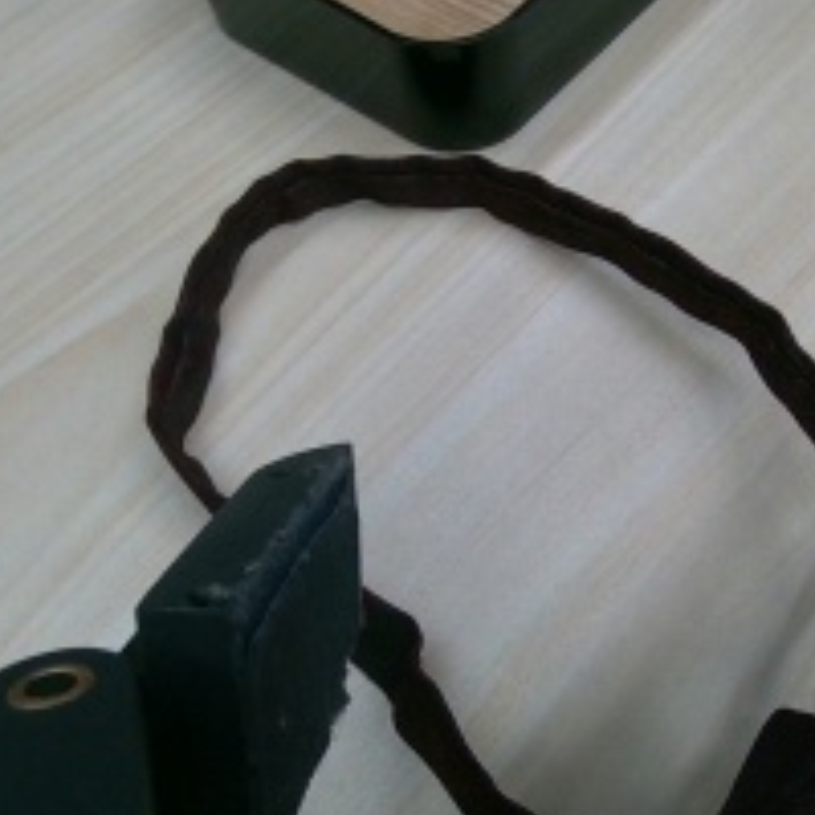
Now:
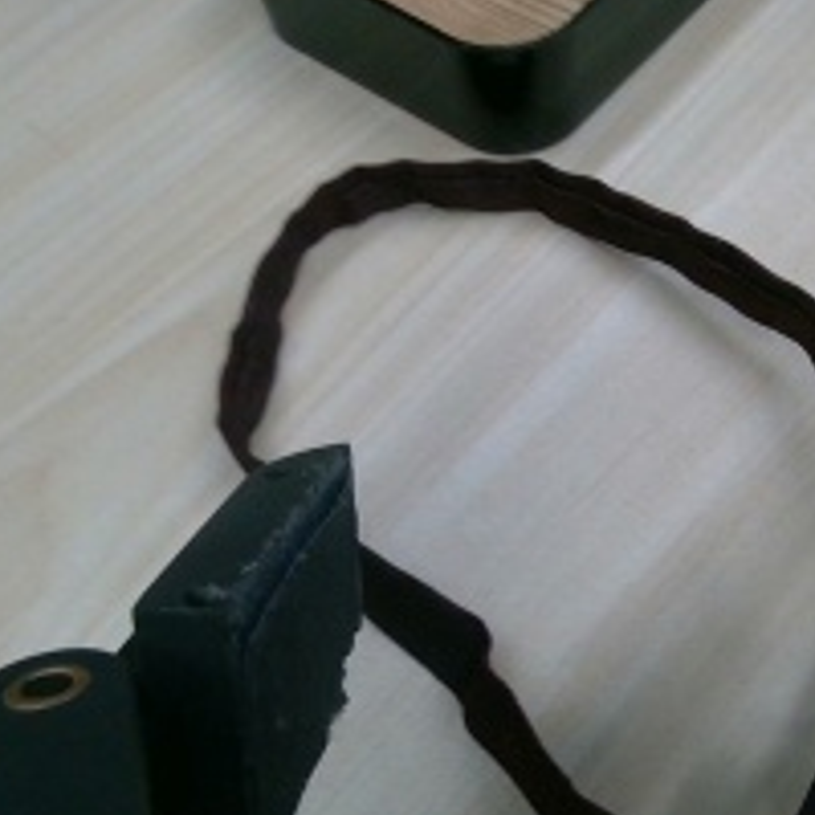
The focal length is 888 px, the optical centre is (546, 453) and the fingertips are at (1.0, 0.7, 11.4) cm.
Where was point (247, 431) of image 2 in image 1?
[182, 429]
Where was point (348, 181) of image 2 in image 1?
[287, 176]
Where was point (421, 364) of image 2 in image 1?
[360, 361]
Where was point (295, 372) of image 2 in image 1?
[231, 369]
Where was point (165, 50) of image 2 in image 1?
[107, 45]
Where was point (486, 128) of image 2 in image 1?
[430, 124]
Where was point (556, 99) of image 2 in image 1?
[500, 96]
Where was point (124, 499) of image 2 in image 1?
[53, 498]
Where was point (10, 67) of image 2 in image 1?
out of view
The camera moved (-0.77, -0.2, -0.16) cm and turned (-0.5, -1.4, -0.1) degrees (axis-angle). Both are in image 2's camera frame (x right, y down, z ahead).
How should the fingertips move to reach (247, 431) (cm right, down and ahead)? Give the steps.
Match in image 1: (182, 429)
Lens distortion: small
Corrected for the turn = (182, 429) rotated by (0.5, 1.4, 0.1) degrees = (207, 421)
Shift in x = 207 - 247 = -40 px
Pixels from centre = 207 - 546 = -339 px
Depth = (focal length × move right - pixels from centre × move ahead) / shift = (888 × (-0.77) - (-339) × (-0.16)) / (-40) = (-683.76 - 54.24) / (-40) = -738 / (-40) = 18.4 cm
Right of the camera = (x - centre x) × depth / focal length = (247 - 546) × 18.4 / 888 = -6.2 cm
Down from the camera = (y - centre y) × depth / focal length = (431 - 453) × 18.4 / 888 = -0.5 cm
Offset = (right, down, depth) - fingertips = (-6.2, -0.5, 18.4) - (1.0, 0.7, 11.4) = (-7.2, -1.2, 7.0) cm
Between the fingers? no
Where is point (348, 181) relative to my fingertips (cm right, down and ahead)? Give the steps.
Match in image 1: (287, 176)
Lens distortion: small
Corrected for the turn = (287, 176) rotated by (0.5, 1.4, 0.1) degrees = (310, 169)
Shift in x = 310 - 348 = -38 px
Pixels from centre = 310 - 546 = -236 px
Depth = (focal length × move right - pixels from centre × move ahead) / shift = (888 × (-0.77) - (-236) × (-0.16)) / (-38) = (-683.76 - 37.76) / (-38) = -721.52 / (-38) = 19.0 cm
Right of the camera = (x - centre x) × depth / focal length = (348 - 546) × 19.0 / 888 = -4.2 cm
Down from the camera = (y - centre y) × depth / focal length = (181 - 453) × 19.0 / 888 = -5.8 cm
Offset = (right, down, depth) - fingertips = (-4.2, -5.8, 19.0) - (1.0, 0.7, 11.4) = (-5.2, -6.5, 7.6) cm
Between the fingers? no
